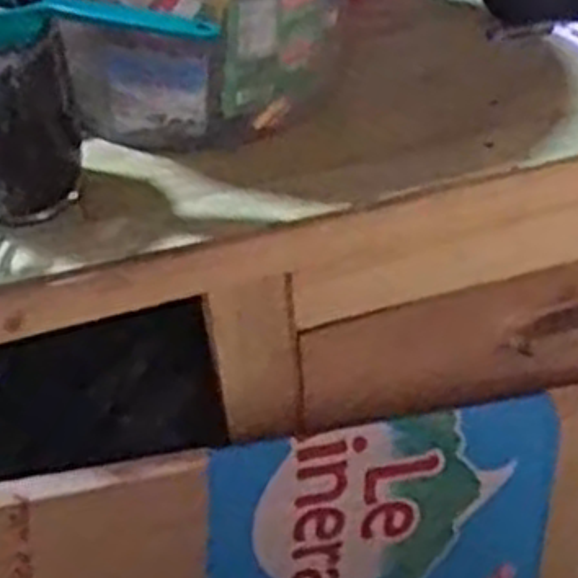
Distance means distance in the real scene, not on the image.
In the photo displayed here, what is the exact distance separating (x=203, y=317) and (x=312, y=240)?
83 mm

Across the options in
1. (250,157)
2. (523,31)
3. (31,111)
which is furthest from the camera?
(523,31)

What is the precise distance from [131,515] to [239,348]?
0.12 meters

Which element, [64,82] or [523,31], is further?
[523,31]

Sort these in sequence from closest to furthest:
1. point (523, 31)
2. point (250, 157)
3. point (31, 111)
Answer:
point (31, 111), point (250, 157), point (523, 31)

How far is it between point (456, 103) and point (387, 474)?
25.3cm

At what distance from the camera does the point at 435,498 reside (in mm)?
782

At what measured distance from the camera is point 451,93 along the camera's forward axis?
29.56 inches

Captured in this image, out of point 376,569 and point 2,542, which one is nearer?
point 2,542

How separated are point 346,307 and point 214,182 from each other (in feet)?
0.39

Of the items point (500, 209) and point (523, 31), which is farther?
point (523, 31)

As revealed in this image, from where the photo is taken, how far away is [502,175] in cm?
67.5

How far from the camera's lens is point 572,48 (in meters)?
0.78

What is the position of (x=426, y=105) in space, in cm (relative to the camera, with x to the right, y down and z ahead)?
(9.3, -12.4, 74.6)

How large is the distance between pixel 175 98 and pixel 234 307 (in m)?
0.14

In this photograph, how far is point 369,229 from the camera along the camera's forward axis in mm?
676

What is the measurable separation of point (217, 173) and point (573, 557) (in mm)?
395

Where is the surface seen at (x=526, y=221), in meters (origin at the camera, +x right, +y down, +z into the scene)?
(0.151, -0.043, 0.706)

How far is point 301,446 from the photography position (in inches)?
28.49

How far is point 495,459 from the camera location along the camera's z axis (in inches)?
30.82

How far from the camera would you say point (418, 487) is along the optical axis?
2.536 ft

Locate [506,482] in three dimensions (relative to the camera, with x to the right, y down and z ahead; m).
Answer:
(0.153, 0.135, 0.797)

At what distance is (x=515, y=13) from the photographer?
82.3 cm
